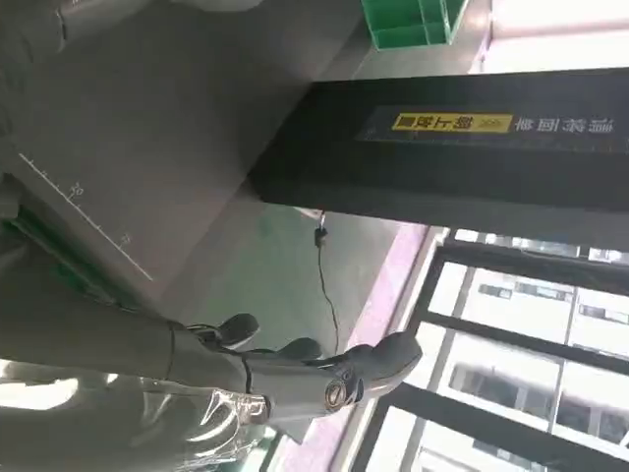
<question>Order the spot at x=357, y=102 and the spot at x=536, y=175 by distance to the camera: which is closest?</question>
<answer>the spot at x=536, y=175</answer>
<question>What's the straight distance from the spot at x=536, y=175 over to the spot at x=175, y=85? Answer in inches. Roughly is fine.</question>
<answer>10 inches</answer>
<question>Range to the spot at x=175, y=85? Answer in inches. Roughly is fine.</question>
<answer>11 inches</answer>
<question>Camera-to-spot at x=165, y=168 range? Answer in inches. Roughly is fine.</question>
<answer>12 inches</answer>
<question>So how far is the spot at x=228, y=195 from the spot at x=165, y=168? Answer in inches. Roughly is fine.</question>
<answer>3 inches</answer>
<question>how far away is the spot at x=357, y=102 from the spot at x=257, y=291
Answer in inches. Roughly is fine.</question>
<answer>8 inches</answer>
